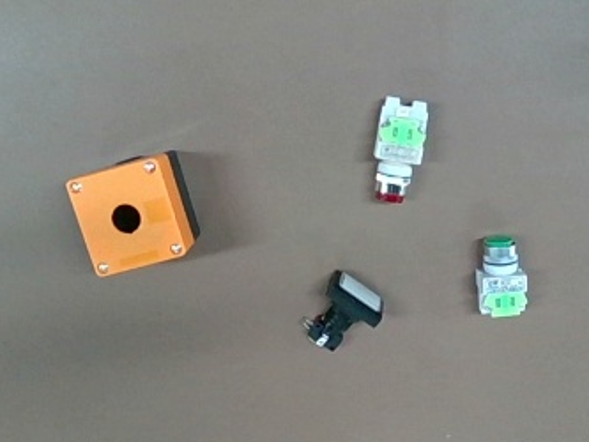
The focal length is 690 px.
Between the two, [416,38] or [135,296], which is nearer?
[416,38]

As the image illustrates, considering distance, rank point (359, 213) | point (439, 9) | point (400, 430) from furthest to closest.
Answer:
point (400, 430) > point (359, 213) > point (439, 9)

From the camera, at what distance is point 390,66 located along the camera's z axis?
546 millimetres

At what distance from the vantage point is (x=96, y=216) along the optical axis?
1.705ft

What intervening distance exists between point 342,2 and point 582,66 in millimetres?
202

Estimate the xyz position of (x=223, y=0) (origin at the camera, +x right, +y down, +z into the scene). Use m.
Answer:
(-0.055, -0.174, 0.542)

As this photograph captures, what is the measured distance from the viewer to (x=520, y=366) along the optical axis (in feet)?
1.951

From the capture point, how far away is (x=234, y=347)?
0.603m

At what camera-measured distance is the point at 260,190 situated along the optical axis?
0.573 metres

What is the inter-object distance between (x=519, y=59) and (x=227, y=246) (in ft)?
0.937

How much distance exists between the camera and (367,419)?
0.612 m

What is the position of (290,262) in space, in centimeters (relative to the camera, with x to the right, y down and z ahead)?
(-0.2, 3.5, 58.5)

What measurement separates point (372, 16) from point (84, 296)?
336 mm

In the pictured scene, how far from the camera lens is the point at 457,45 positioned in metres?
0.539

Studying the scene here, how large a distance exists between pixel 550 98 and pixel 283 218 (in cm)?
24.1

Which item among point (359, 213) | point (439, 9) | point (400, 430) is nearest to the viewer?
point (439, 9)

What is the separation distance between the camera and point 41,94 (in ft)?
1.854

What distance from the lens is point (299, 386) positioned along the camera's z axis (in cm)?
60.8

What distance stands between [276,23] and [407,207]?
0.184 meters

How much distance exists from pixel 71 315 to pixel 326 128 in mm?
272

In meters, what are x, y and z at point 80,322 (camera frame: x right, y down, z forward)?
(-0.183, 0.087, 0.605)

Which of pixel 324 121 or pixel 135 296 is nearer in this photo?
pixel 324 121

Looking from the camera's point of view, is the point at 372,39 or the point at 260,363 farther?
the point at 260,363
